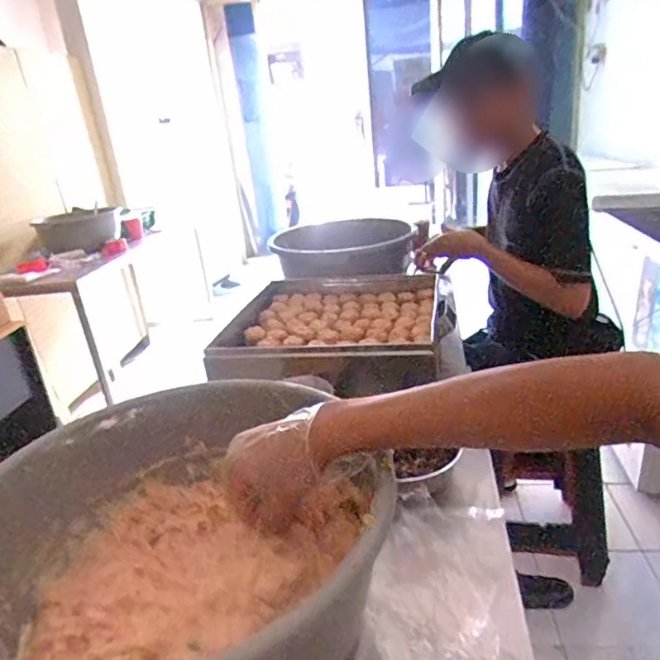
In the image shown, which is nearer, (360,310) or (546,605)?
(360,310)

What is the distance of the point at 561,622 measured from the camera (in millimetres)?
1341

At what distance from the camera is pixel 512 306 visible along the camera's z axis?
4.337 feet

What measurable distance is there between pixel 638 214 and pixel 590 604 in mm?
1679

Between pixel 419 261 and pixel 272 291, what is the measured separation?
0.513m

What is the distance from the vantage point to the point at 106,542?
578 millimetres

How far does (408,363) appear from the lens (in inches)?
34.12

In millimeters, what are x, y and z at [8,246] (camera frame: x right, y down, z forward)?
(-1410, -365, 2327)

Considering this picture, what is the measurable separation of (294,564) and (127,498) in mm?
254

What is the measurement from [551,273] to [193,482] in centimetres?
86.0

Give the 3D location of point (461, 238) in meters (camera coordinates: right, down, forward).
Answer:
(0.307, -0.214, 1.240)

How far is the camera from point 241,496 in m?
0.504

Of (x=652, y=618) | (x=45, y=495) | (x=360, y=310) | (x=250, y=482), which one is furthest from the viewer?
(x=652, y=618)

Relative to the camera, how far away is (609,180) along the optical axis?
2461mm

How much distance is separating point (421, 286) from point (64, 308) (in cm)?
173.9

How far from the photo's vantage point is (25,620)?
0.484 meters

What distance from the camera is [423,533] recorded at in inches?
22.29

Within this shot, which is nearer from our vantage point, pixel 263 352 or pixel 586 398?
pixel 586 398

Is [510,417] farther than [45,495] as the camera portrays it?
No

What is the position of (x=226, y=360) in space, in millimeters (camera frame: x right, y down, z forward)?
(-177, 51, 904)

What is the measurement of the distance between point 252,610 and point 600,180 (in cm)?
260.3

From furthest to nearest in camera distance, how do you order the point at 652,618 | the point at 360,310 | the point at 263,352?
1. the point at 652,618
2. the point at 360,310
3. the point at 263,352

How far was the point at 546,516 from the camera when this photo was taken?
4.880ft
